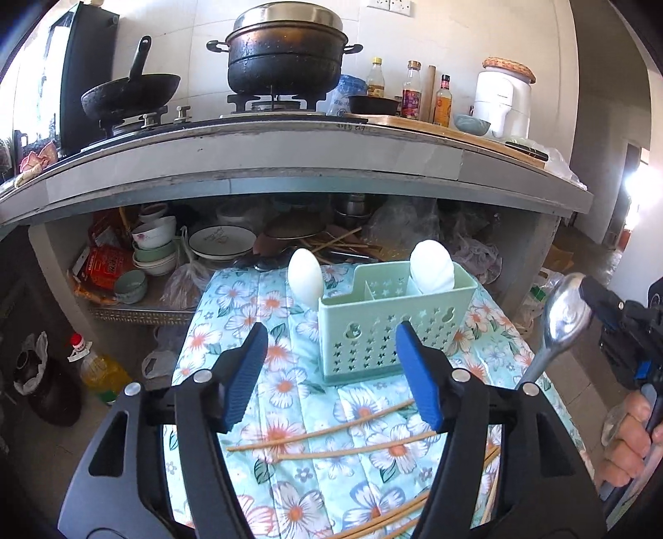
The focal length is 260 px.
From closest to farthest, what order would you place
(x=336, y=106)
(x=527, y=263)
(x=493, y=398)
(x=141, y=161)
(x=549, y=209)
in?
(x=493, y=398)
(x=141, y=161)
(x=549, y=209)
(x=527, y=263)
(x=336, y=106)

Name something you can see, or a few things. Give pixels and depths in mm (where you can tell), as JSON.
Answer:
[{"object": "white plastic spoon", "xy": [431, 267], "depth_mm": 266}, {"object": "shiny metal spoon", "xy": [560, 326]}, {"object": "grey stone counter", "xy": [289, 154], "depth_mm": 324}, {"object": "flowered turquoise cloth", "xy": [285, 385], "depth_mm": 293}]

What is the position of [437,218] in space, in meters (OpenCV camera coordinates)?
(0.291, -0.126, 0.664)

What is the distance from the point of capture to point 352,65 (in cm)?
68.4

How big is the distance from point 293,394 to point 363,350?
103mm

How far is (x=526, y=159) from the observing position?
406mm

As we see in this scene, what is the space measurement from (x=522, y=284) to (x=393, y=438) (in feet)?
2.31

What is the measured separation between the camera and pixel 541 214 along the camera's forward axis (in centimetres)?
51.7

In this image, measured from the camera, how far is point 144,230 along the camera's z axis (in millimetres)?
596

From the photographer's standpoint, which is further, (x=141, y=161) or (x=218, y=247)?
(x=218, y=247)

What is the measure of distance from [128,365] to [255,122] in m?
0.90

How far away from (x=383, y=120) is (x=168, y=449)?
0.55 meters

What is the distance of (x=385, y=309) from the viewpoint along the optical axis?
25.0 cm

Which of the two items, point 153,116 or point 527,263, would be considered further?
point 527,263

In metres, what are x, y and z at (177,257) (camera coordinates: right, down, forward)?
(-0.443, -0.019, 0.630)

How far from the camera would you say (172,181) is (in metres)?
0.31

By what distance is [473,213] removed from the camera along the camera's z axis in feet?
2.34

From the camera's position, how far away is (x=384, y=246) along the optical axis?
64.9 cm
